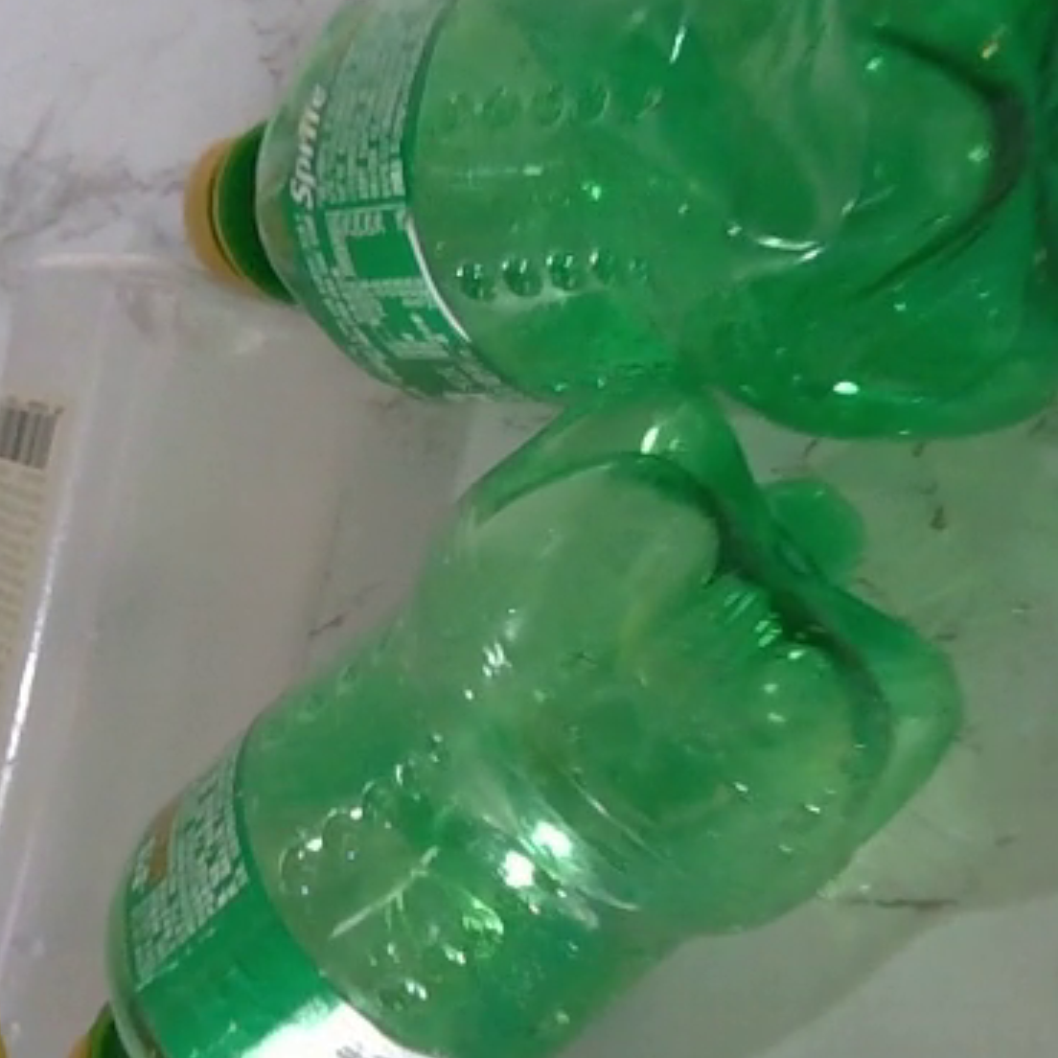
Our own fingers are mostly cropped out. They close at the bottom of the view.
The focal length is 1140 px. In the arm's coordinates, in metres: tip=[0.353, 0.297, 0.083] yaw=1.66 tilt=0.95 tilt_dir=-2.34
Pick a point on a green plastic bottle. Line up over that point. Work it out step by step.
Green plastic bottle: at (777, 159)
Where the gripper would land: (921, 987)
Gap right in the picture ≈ 0.019 m (measured in the arm's xy plane; from this camera angle, the point appears left of the landing spot)
Gap up in the picture ≈ 0.078 m
Picture right, in the arm's axes = (cos(yaw), sin(yaw)) = (cos(1.66), sin(1.66)) = (-0.089, 0.996)
Picture up, in the arm's axes = (-sin(yaw), cos(yaw)) = (-0.996, -0.089)
Move = gap right * picture right + gap up * picture up = 0.019 * (-0.089, 0.996) + 0.078 * (-0.996, -0.089) = (-0.079, 0.012) m
Goal = tip + move = (0.353, 0.297) + (-0.079, 0.012) = (0.274, 0.309) m
Distance to move = sqrt((-0.079)^2 + 0.012^2) = 0.080 m
Already lined up (within 0.02 m)? 0.080 >= 0.02, so no
